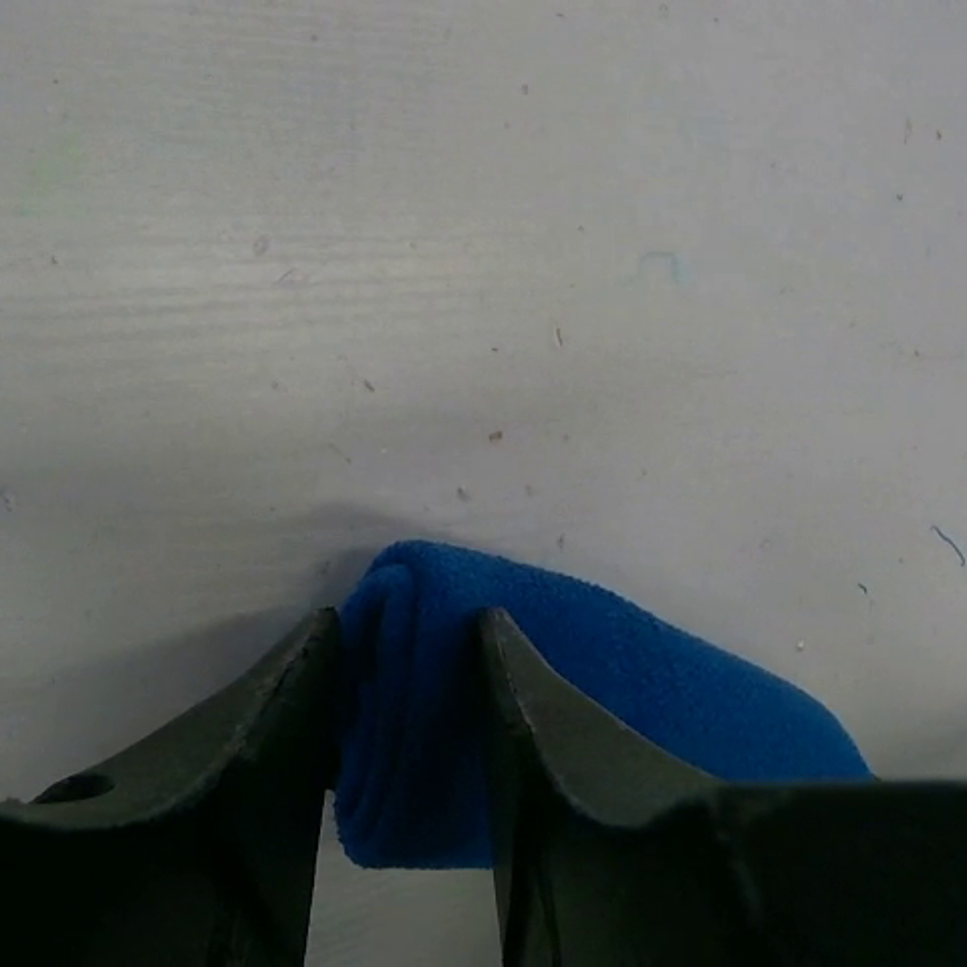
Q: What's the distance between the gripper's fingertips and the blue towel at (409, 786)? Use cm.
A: 3.1
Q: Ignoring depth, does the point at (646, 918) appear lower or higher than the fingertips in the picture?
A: lower
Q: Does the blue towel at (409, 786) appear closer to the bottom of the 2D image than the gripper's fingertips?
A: yes
